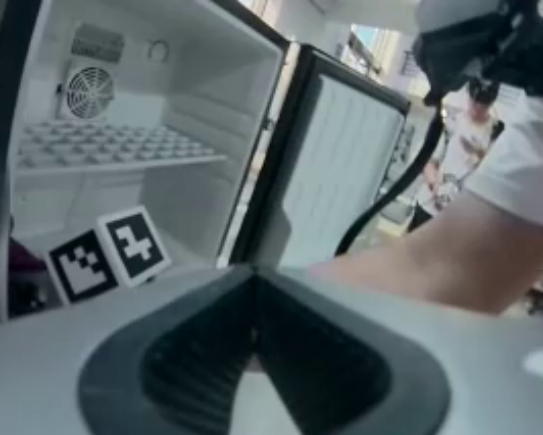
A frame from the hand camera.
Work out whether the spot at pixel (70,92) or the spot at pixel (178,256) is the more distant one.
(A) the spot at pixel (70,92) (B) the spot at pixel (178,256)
B
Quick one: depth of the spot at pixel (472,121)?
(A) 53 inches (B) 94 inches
A
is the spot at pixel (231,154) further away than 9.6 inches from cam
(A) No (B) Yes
B
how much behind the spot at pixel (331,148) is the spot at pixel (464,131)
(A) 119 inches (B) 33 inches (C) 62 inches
B
